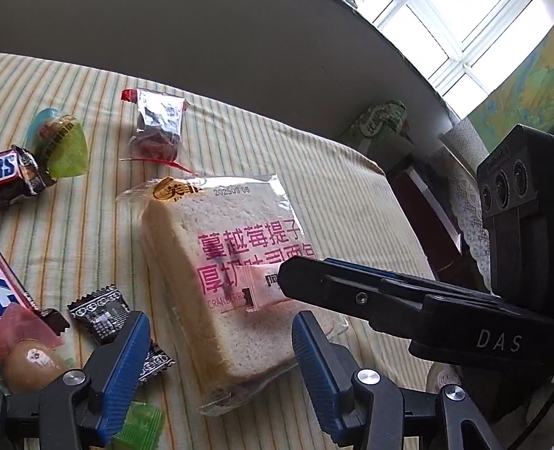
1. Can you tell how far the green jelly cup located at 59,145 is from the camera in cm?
14.0
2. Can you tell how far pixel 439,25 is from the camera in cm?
144.2
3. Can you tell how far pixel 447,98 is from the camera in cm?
193.5
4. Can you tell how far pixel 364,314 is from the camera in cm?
11.3
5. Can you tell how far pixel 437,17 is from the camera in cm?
138.9
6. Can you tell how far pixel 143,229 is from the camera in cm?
16.1
